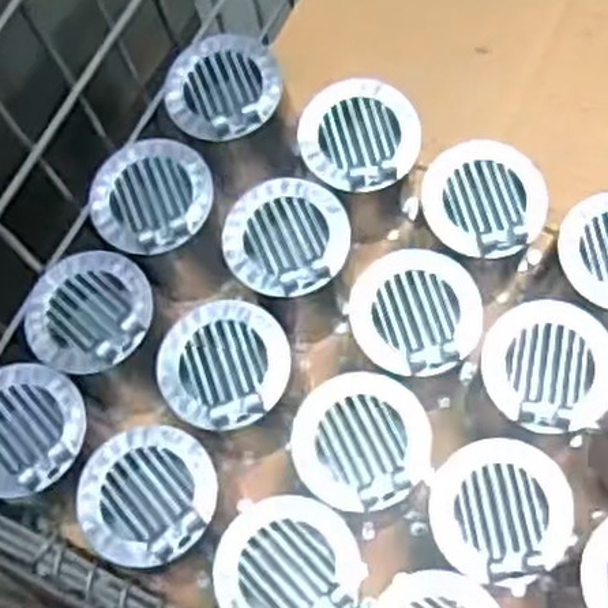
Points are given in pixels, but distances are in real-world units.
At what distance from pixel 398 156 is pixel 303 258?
100mm

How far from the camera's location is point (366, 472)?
0.593m

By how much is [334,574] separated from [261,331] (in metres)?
0.162

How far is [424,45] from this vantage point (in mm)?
804

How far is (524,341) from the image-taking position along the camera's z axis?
619 mm

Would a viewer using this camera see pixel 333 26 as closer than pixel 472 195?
No

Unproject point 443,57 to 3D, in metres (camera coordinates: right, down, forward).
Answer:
(0.120, -0.212, 0.796)

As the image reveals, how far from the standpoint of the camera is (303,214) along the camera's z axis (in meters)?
0.654

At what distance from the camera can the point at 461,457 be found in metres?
0.595

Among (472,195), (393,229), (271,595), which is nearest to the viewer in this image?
(271,595)

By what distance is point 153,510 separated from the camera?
60.4 cm

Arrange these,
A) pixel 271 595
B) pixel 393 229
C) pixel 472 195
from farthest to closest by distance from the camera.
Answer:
1. pixel 393 229
2. pixel 472 195
3. pixel 271 595

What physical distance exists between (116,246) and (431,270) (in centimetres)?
21.9

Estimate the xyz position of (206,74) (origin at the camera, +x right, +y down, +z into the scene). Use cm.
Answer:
(-7.2, -17.0, 69.9)

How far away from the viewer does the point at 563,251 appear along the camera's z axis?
632mm

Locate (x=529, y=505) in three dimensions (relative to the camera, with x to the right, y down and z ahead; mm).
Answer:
(140, 125, 581)

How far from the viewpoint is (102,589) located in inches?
24.35

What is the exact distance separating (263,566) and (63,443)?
150mm

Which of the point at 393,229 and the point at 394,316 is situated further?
the point at 393,229

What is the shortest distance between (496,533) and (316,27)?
466 millimetres

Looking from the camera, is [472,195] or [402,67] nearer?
[472,195]

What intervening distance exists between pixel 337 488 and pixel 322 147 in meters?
0.236

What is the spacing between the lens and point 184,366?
0.634 metres
